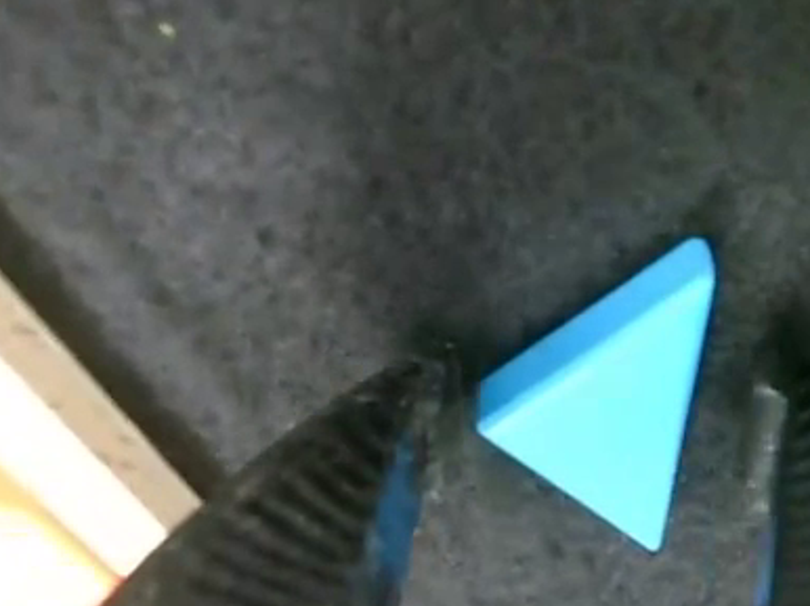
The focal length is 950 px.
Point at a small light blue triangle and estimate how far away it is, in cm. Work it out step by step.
Location: (620, 380)
Endpoints: (512, 360), (692, 398)
Apparent span = √((692 - 512)² + (398 - 360)²) = 184 px
True span ≈ 2.2 cm
Depth = focal length · true span / apparent span = 950 · 2.2 / 184 = 11.4 cm
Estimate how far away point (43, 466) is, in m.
0.115
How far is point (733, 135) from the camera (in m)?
0.099
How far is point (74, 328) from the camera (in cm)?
11.2
